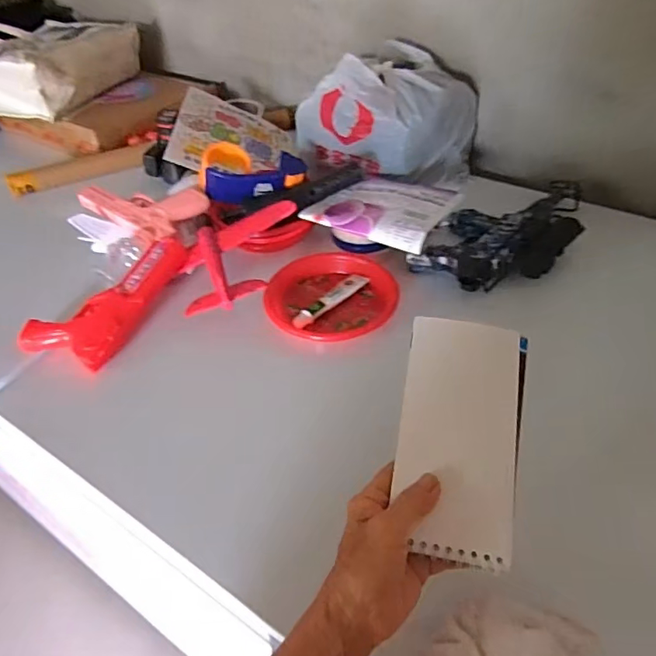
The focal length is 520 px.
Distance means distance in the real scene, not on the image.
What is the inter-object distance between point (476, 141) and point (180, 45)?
70.5 cm

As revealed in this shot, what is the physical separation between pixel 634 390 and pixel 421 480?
312 mm

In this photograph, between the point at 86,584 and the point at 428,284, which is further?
the point at 86,584

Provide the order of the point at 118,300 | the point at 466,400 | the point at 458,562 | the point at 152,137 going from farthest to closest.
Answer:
the point at 152,137, the point at 118,300, the point at 466,400, the point at 458,562

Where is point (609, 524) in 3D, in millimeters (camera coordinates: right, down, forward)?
(295, 206, 548)

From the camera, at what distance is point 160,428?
2.023 ft

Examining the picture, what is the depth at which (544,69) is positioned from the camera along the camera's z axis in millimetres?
803

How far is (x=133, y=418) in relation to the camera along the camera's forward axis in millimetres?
598

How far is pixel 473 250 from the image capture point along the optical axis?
0.652 m

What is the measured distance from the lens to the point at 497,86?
2.761 feet

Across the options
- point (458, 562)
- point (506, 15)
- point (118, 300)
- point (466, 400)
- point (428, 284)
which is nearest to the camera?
point (458, 562)

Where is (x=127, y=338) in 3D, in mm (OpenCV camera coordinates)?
(-238, 12, 612)

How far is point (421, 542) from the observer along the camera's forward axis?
351 mm

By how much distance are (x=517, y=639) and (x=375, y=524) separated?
125 mm

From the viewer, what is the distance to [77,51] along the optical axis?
96.2 centimetres

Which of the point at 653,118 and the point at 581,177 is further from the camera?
the point at 581,177

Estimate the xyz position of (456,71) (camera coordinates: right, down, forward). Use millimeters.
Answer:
(210, -420, 863)

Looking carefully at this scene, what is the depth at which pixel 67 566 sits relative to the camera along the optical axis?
1541 mm

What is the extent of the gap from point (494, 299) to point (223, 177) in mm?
408

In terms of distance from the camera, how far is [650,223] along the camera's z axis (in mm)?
685

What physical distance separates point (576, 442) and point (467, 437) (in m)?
0.276

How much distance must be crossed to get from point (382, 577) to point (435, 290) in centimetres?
43.7
